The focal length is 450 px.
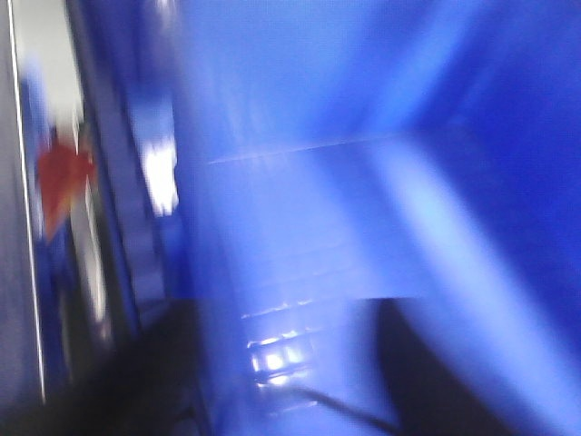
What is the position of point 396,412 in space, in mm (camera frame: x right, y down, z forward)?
(25, 46, 97)

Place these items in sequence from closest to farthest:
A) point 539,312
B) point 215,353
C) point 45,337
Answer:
point 215,353 → point 45,337 → point 539,312

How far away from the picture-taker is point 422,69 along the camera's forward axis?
15.22 inches

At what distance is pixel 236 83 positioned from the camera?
1.095ft

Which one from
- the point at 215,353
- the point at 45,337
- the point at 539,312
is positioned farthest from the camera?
the point at 539,312

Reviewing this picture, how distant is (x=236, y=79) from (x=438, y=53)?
0.174 m

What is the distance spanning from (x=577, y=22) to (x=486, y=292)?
204 millimetres

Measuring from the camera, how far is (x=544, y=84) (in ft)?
1.203

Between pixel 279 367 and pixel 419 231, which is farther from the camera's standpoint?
pixel 419 231

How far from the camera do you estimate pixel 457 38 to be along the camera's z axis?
37.4cm

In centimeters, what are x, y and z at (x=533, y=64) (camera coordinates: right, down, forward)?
(20.6, -10.9, 36.8)

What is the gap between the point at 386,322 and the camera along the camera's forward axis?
4.33 inches

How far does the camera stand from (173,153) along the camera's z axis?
25.2 cm

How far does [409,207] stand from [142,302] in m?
0.231

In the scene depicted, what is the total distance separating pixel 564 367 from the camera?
1.049ft

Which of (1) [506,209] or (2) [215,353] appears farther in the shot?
(1) [506,209]

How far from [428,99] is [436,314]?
0.196 metres

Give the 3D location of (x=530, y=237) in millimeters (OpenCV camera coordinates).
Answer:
(213, 33, 385)

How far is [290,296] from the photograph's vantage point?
33.3cm

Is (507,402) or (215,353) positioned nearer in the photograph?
(215,353)

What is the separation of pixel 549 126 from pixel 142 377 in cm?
39.2

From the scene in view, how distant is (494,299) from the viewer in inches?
13.70

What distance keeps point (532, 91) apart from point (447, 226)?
13.3 cm
